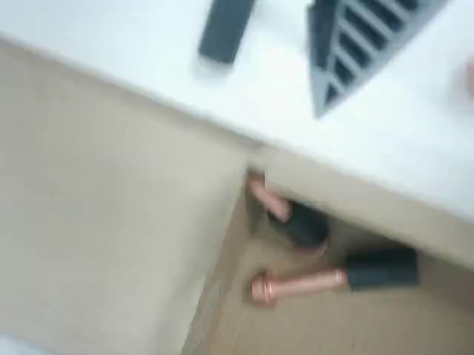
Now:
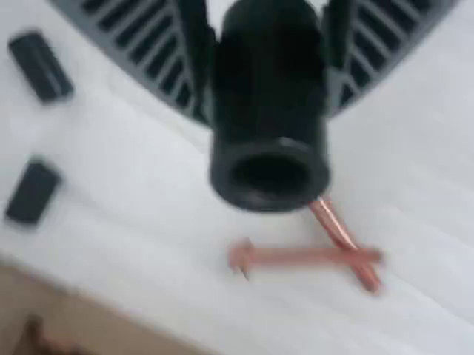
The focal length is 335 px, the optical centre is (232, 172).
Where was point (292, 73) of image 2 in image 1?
moved
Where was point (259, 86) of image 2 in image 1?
moved
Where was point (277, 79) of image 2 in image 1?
moved
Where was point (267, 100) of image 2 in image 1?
moved
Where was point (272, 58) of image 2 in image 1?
moved
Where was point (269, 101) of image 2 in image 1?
moved
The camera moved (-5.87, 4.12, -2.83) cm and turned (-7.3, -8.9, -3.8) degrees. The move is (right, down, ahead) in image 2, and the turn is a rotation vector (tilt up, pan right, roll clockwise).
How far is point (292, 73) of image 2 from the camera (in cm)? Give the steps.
Same point in image 1: it moved, so can't triangulate
Depth ≈ 7.8 cm
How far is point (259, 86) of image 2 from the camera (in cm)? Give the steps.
Same point in image 1: it moved, so can't triangulate
Depth ≈ 7.7 cm
